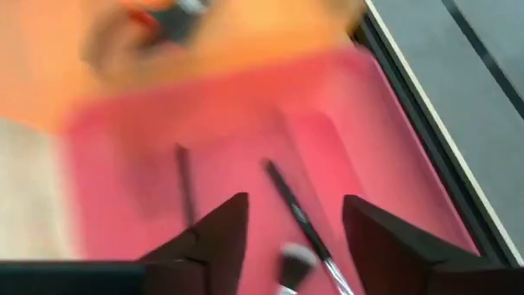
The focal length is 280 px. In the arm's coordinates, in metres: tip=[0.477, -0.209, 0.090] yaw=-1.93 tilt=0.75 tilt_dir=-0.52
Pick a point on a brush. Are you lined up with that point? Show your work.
Brush: at (300, 259)
Going straight down, the gripper lands at: (265, 234)
Offset right in the picture ~ 0.024 m
Offset up in the picture ~ -0.016 m
Picture right, in the arm's axes = (cos(yaw), sin(yaw)) = (cos(-1.93), sin(-1.93)) = (-0.352, -0.936)
Picture up, in the arm's axes = (-sin(yaw), cos(yaw)) = (0.936, -0.352)
Move = offset right * picture right + offset up * picture up = 0.024 * (-0.352, -0.936) + (-0.016) * (0.936, -0.352) = (-0.023, -0.017) m
New position = tip + move = (0.477, -0.209) + (-0.023, -0.017) = (0.454, -0.226) m
Distance to move = sqrt((-0.023)**2 + (-0.017)**2) = 0.029 m
Lined up (within 0.02 m)? 0.029 >= 0.02, so no
